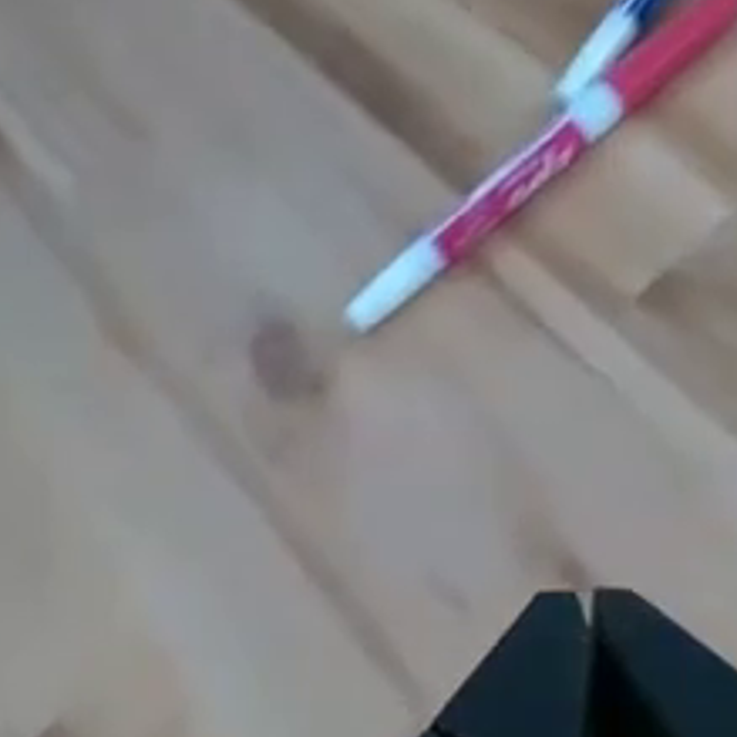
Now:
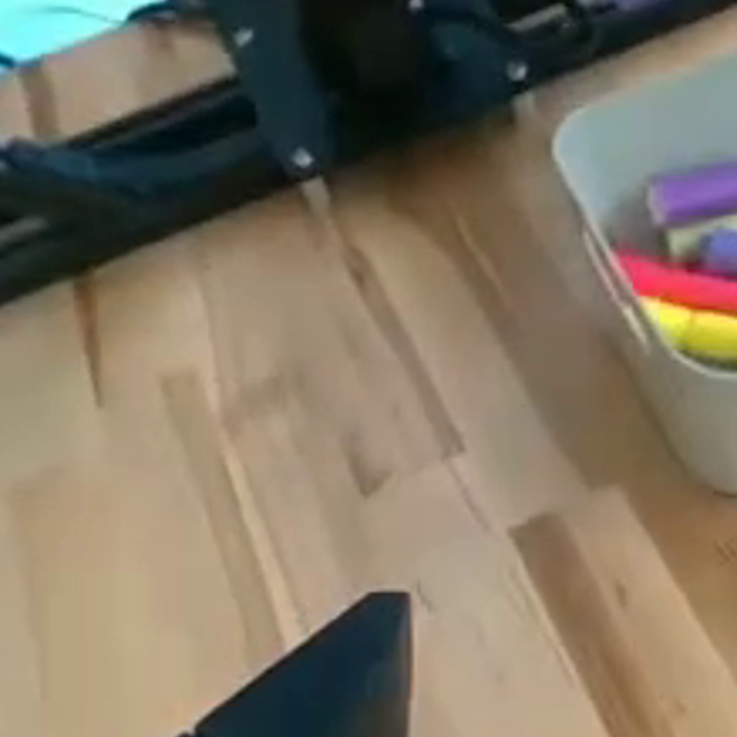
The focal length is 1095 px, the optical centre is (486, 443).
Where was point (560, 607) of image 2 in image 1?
out of view
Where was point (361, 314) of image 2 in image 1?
out of view
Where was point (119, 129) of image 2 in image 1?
out of view
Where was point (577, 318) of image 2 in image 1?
out of view
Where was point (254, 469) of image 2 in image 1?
out of view
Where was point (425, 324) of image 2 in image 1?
out of view
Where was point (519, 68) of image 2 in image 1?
out of view
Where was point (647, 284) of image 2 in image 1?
out of view
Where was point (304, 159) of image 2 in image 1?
out of view
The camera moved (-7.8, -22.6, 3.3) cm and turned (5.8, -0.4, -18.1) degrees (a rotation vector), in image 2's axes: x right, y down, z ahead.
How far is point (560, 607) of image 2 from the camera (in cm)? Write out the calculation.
Match in image 1: out of view, so can't triangulate
Estimated depth ≈ 37.3 cm
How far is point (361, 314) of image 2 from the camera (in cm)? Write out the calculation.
Match in image 1: out of view, so can't triangulate
Estimated depth ≈ 46.4 cm
